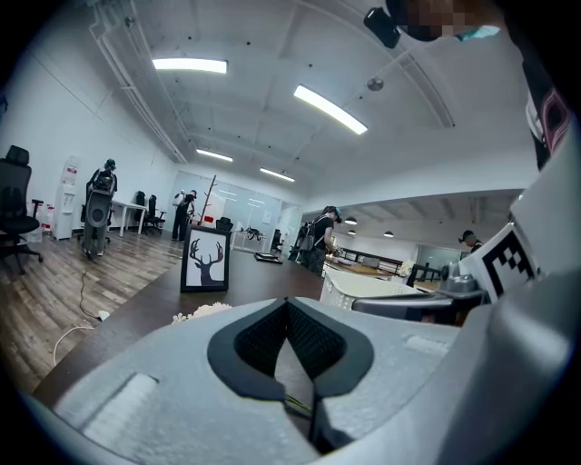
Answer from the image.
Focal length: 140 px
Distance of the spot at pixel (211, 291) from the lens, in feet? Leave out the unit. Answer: 1.3
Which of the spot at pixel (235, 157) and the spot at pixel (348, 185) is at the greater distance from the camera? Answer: spot at pixel (235, 157)
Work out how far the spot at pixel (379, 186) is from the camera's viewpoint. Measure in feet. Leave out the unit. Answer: 8.8
